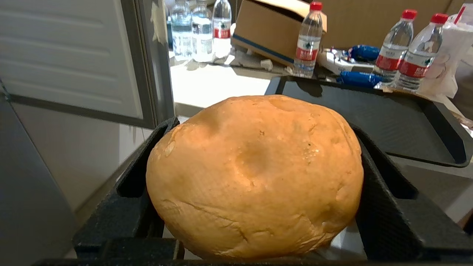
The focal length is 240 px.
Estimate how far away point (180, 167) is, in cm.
7.1
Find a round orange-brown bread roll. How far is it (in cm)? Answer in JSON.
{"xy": [255, 173], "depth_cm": 7.0}
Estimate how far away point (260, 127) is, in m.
0.073
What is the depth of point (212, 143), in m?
0.072
